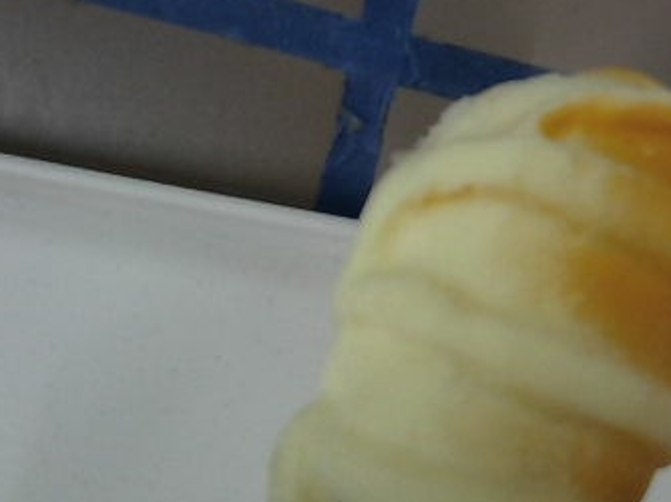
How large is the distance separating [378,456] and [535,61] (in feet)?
0.301

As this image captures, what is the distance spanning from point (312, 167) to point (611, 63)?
0.198 ft

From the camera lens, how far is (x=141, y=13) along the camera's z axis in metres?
0.177

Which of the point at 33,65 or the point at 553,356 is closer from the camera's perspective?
the point at 553,356

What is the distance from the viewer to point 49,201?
182 mm

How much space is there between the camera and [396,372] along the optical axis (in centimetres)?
11.5

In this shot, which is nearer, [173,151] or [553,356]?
[553,356]

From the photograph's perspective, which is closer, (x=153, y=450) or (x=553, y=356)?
(x=553, y=356)

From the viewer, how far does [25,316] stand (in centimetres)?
18.8

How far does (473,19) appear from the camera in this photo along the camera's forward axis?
0.172m

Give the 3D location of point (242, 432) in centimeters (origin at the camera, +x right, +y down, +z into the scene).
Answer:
(-1.8, 3.6, 18.8)

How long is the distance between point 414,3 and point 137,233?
2.72 inches

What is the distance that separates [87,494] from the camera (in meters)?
0.193

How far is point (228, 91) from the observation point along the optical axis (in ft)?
0.585

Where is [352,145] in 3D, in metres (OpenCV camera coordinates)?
(0.003, -0.020, 0.178)

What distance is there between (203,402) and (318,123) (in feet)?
0.197

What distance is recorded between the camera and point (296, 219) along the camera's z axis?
6.84 inches

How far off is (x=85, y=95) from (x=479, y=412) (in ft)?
0.354

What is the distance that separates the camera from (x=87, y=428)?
191mm

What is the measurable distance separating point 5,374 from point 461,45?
4.37 inches

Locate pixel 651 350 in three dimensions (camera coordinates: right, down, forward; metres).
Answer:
(0.038, 0.012, 0.109)
